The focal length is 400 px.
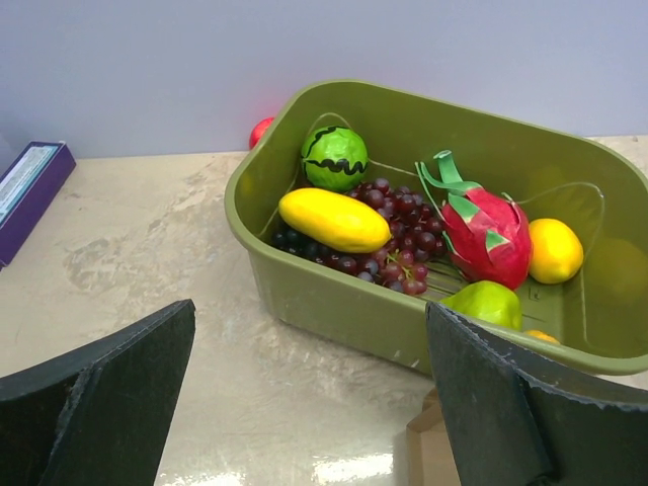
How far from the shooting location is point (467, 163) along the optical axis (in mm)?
491

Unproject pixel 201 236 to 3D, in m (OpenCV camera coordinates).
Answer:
(-0.169, -0.013, 0.518)

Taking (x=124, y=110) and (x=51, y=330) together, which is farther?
(x=124, y=110)

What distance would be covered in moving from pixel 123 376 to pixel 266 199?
34.0cm

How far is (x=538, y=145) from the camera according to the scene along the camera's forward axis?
444 mm

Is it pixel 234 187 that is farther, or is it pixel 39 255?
pixel 39 255

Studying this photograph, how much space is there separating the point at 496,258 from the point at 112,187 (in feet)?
1.694

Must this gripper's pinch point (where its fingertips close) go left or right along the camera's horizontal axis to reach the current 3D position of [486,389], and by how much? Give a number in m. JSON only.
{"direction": "right", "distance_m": 0.045}

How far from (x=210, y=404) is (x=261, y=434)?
0.060 meters

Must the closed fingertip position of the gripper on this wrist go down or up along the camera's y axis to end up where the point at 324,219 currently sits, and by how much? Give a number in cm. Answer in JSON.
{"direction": "up", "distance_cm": 5.2}

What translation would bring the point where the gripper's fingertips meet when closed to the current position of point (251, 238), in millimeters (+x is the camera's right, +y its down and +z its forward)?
(-58, -31, 185)

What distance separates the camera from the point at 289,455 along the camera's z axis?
369 mm

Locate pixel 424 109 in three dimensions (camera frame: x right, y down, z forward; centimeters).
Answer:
(11.0, -15.9, 46.0)

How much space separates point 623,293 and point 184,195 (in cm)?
53.2

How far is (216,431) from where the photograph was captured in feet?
1.237

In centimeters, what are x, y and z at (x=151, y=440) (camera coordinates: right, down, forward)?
(-5.1, 5.6, 11.2)

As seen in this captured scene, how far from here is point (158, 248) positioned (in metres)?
0.501

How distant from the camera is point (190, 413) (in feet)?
1.263

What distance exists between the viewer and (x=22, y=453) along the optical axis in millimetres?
65

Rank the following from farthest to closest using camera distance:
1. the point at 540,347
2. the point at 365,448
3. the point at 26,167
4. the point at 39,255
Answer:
1. the point at 26,167
2. the point at 39,255
3. the point at 365,448
4. the point at 540,347

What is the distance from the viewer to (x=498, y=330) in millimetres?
286

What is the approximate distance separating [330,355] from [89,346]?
350 millimetres

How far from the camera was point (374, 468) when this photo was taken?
1.205ft

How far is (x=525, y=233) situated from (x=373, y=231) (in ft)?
0.558

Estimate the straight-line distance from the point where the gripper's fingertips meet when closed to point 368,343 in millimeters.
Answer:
251

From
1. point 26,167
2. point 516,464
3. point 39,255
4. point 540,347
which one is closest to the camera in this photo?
point 516,464

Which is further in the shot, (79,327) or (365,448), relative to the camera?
(79,327)
